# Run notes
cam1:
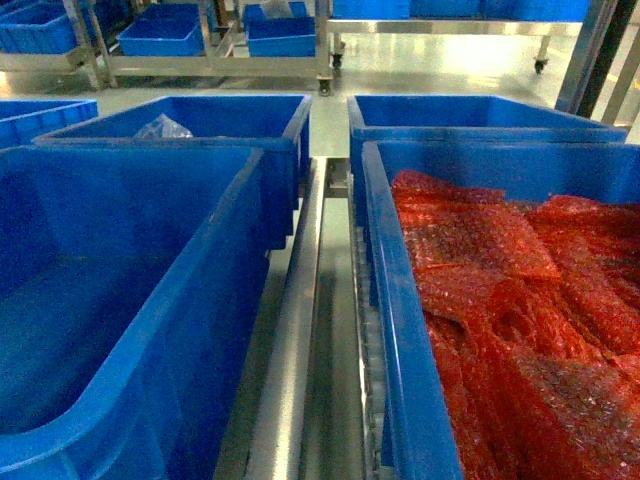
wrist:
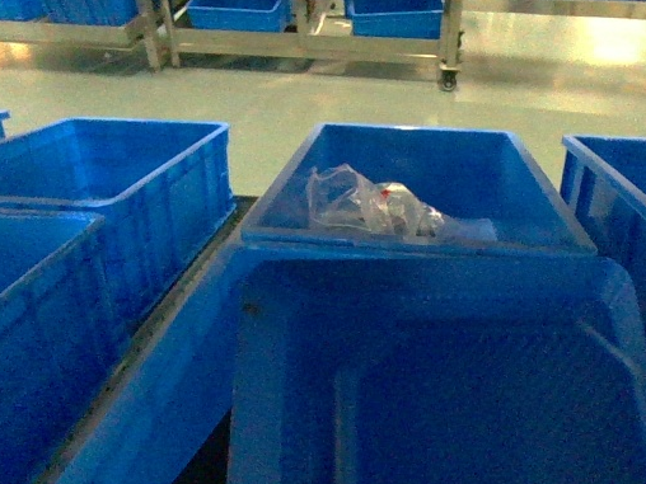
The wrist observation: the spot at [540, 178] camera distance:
673 mm.
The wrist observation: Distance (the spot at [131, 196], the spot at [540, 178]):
521 mm.
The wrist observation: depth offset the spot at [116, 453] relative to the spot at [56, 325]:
-207 mm.
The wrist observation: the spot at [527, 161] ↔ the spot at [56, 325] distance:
630 mm.
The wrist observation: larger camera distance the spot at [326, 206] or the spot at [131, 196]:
The spot at [326, 206].
